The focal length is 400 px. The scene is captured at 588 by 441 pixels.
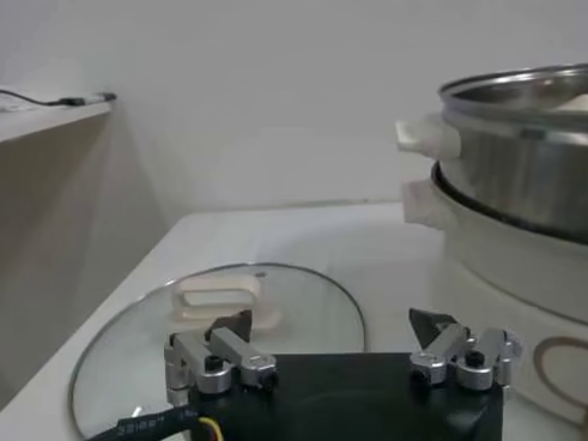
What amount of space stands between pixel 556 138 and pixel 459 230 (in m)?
0.105

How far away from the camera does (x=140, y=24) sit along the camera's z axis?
0.626 metres

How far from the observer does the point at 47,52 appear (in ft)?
2.171

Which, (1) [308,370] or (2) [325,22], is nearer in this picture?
(1) [308,370]

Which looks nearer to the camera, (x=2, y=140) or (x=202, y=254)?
(x=2, y=140)

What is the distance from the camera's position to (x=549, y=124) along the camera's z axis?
21.2 centimetres

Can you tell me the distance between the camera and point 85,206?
30.12 inches

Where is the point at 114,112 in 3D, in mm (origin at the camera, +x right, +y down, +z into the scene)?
(-307, -185, 687)

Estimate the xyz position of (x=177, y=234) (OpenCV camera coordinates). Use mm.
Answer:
(-193, 23, 667)

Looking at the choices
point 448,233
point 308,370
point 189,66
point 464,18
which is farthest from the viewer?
point 189,66

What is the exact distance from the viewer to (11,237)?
810 mm

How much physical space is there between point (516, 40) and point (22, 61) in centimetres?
78.6

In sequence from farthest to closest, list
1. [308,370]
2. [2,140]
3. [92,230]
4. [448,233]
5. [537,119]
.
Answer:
[92,230], [2,140], [448,233], [537,119], [308,370]

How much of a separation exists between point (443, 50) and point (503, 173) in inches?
16.43

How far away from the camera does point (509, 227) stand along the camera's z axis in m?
0.244

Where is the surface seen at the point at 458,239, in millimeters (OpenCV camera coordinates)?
(130, 15, 307)

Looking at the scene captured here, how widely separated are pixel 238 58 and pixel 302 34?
4.18 inches

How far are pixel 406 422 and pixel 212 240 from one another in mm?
529

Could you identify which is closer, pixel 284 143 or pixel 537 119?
pixel 537 119

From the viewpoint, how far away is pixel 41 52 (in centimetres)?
66.3

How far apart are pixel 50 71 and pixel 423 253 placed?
666 millimetres

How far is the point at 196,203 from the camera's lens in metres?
0.737

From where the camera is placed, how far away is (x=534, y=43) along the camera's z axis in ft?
1.852
